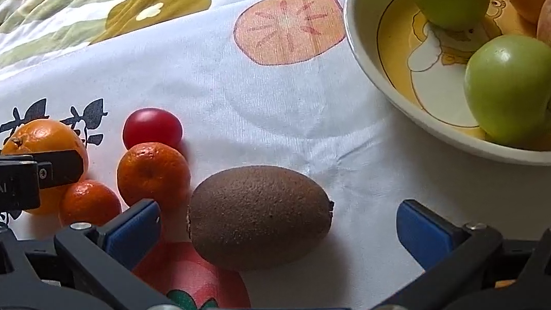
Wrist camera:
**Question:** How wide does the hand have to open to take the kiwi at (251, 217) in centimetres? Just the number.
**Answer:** 6.4

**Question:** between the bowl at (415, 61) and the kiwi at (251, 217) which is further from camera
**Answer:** bowl

